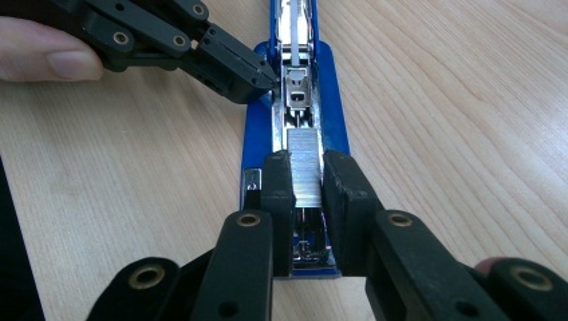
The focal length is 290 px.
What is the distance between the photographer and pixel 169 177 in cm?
15.5

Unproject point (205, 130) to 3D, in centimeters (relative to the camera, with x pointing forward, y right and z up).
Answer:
(16.6, -4.4, 1.8)

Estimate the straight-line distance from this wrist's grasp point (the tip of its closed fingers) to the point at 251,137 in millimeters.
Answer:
53

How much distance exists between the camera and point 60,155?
15.9 cm

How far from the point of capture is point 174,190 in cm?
15.3

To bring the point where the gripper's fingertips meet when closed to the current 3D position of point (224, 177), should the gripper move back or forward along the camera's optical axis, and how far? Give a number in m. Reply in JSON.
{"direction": "forward", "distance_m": 0.044}

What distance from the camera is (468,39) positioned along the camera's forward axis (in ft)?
0.63

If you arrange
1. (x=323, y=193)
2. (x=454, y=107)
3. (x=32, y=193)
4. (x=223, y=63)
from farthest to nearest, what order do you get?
(x=454, y=107) > (x=32, y=193) > (x=223, y=63) > (x=323, y=193)

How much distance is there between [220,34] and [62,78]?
66 mm

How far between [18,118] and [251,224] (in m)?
0.18

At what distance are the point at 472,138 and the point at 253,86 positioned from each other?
0.13m

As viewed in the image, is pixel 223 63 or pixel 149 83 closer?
pixel 223 63

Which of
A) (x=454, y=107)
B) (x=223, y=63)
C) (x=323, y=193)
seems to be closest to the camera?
(x=323, y=193)

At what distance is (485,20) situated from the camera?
198mm

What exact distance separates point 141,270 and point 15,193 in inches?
5.68

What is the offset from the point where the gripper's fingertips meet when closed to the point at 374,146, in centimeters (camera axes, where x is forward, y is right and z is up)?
(5.1, 4.3, 1.7)

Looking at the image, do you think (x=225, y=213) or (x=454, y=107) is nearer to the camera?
(x=225, y=213)

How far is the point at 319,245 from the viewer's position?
0.349 ft

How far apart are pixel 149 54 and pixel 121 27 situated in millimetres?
14

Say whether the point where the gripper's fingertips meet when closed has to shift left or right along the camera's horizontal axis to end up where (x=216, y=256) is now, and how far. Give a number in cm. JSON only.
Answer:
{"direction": "left", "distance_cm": 2.3}

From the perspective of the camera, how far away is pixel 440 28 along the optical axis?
0.20 m

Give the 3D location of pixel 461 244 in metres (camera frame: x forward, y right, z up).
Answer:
(0.144, 0.089, -0.041)

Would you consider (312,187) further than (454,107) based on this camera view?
No

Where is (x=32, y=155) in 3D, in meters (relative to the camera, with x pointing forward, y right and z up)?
(0.159, -0.137, 0.003)

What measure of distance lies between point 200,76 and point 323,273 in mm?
106

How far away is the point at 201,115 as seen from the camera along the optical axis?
169mm

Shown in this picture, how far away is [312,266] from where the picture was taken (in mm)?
111
